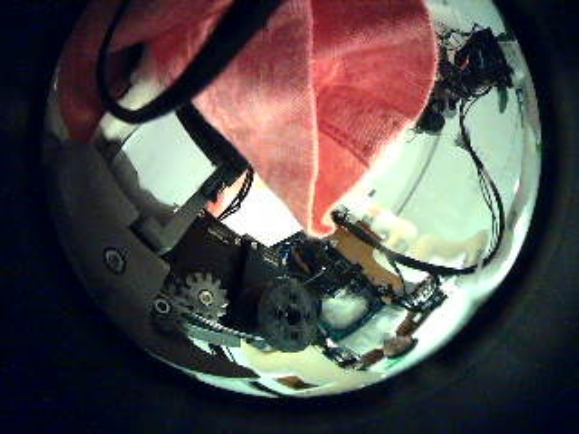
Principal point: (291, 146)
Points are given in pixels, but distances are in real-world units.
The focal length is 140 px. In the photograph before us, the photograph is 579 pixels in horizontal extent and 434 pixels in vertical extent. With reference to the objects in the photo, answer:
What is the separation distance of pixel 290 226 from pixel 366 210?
28.8cm

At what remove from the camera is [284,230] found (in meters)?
0.343

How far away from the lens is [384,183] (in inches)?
46.92

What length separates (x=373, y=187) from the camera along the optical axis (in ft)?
4.352

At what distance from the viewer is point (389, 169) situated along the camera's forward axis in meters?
1.100

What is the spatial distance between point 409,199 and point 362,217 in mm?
1014

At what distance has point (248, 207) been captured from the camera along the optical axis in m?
0.237

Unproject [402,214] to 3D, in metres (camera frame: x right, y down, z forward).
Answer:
(1.135, 0.695, 1.052)

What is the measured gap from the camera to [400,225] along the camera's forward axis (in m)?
0.334

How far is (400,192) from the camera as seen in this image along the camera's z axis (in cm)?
104.0

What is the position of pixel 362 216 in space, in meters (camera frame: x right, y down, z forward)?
(0.262, 0.257, 0.434)

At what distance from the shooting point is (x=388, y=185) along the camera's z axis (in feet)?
3.791

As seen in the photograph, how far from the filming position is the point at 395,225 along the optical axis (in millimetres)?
344

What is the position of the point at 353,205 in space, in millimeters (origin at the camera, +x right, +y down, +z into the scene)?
(236, 224, 469)
